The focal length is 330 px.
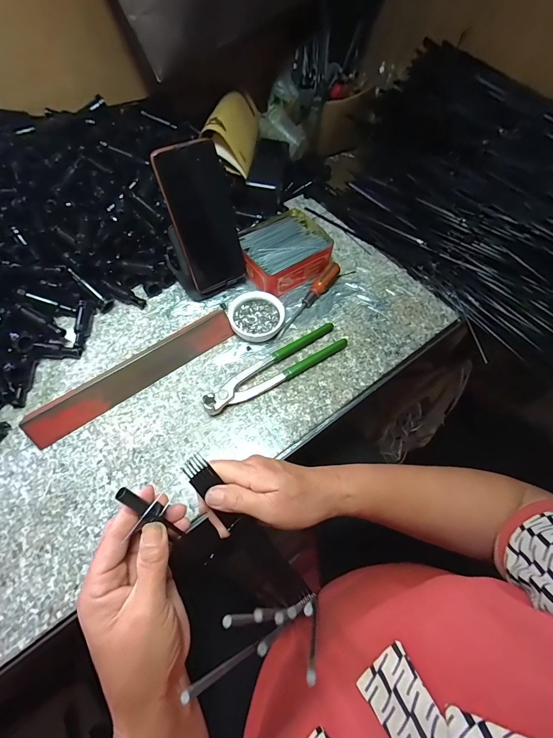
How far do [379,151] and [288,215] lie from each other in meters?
0.334

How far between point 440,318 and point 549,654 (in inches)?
15.08

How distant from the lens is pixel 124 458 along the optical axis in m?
0.368

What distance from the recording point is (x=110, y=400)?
0.394m

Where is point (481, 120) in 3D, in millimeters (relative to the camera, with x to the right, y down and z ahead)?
(336, -407, 544)

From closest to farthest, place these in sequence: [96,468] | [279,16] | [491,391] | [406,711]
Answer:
[406,711], [96,468], [279,16], [491,391]

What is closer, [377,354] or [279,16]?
[377,354]

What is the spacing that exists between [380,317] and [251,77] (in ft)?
1.764

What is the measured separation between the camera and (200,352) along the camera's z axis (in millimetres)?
438

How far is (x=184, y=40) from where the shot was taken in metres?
0.461

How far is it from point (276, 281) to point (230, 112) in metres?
0.318

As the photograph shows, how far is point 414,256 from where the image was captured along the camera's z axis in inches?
21.09

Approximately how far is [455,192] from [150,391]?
0.559 metres

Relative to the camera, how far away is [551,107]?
0.503m

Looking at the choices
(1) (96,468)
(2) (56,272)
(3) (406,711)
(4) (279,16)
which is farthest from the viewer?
(4) (279,16)

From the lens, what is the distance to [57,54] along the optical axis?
474 mm

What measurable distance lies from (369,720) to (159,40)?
28.97 inches

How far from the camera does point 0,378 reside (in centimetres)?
38.4

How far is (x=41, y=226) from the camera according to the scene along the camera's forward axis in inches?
17.63

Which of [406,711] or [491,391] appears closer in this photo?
[406,711]

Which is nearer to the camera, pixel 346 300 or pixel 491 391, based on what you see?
pixel 346 300

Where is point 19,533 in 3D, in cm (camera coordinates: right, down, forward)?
(-25.6, 16.3, 33.0)

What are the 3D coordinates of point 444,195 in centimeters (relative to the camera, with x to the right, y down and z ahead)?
(27.5, -28.5, 54.4)
